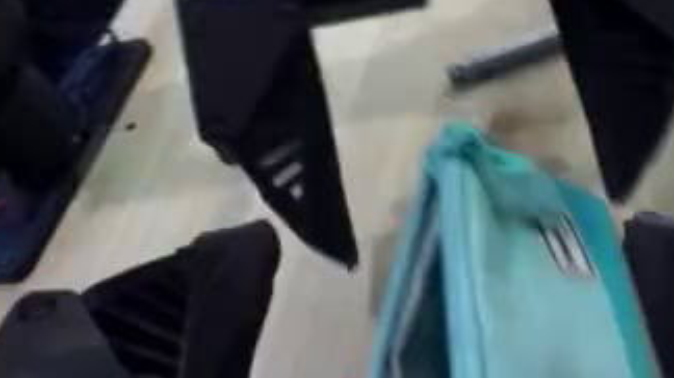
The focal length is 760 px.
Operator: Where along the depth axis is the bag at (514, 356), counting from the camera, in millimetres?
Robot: 206mm.
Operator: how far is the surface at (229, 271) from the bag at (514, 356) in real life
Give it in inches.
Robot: 3in.
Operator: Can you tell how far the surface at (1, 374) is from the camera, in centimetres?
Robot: 13cm.
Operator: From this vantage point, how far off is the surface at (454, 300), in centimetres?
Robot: 21cm.
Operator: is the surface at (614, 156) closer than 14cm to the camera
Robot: No.
